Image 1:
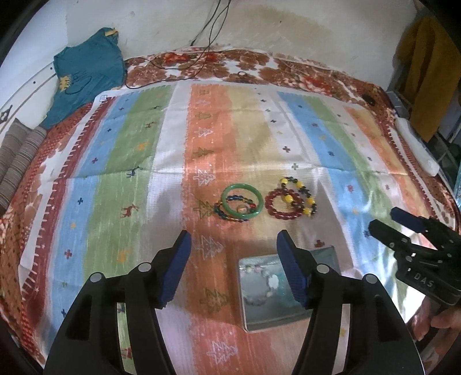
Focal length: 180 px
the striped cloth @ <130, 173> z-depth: 30.9 cm
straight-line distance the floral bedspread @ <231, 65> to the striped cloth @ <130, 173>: 65.2 cm
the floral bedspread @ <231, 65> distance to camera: 64.7 cm
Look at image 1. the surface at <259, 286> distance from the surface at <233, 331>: 9.5 cm
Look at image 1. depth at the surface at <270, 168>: 35.8 cm
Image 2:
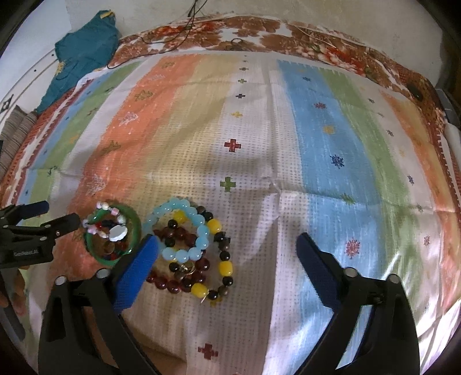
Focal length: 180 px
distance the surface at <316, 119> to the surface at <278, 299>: 25.2 cm
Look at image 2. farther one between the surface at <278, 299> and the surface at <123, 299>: The surface at <278, 299>
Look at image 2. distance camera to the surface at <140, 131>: 23.7 cm
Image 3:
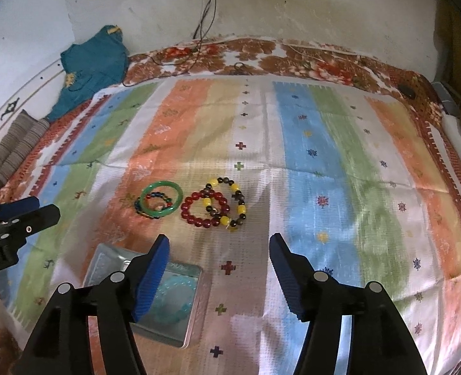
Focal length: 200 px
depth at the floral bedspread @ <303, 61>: 62.5 cm
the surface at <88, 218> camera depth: 29.1 cm
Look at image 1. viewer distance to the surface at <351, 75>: 76.6 cm
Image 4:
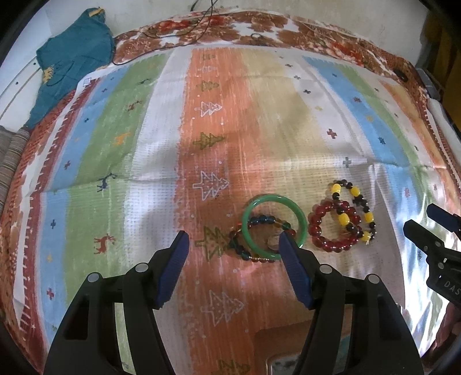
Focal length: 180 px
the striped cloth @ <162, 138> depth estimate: 22.8 cm
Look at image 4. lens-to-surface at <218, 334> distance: 13.1 cm
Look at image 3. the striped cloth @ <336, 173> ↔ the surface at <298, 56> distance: 59.6 cm
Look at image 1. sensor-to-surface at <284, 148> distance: 39.6 cm
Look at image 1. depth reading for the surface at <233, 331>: 18.9 cm
